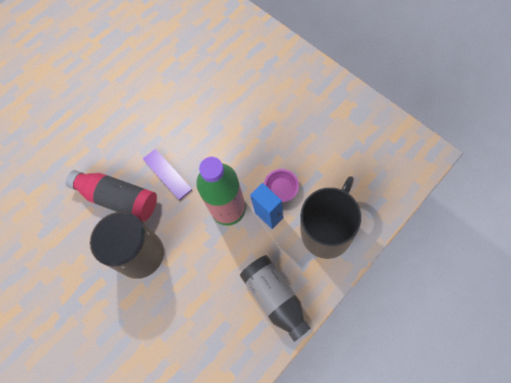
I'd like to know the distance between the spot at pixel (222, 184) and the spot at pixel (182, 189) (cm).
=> 17.0 cm
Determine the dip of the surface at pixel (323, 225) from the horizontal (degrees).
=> 0°
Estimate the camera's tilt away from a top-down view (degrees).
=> 20°
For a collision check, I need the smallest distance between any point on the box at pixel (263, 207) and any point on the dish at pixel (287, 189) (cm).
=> 0.5 cm
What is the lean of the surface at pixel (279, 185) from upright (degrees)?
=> 89°
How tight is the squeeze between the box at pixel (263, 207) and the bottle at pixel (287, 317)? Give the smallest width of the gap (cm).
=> 4.6 cm
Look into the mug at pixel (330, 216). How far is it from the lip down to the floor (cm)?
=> 8.8 cm
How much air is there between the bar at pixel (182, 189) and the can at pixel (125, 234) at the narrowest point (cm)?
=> 6.4 cm
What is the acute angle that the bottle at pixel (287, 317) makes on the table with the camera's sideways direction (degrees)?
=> 55°
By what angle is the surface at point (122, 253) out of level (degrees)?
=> 1°
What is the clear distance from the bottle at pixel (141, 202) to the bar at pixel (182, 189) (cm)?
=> 2.4 cm
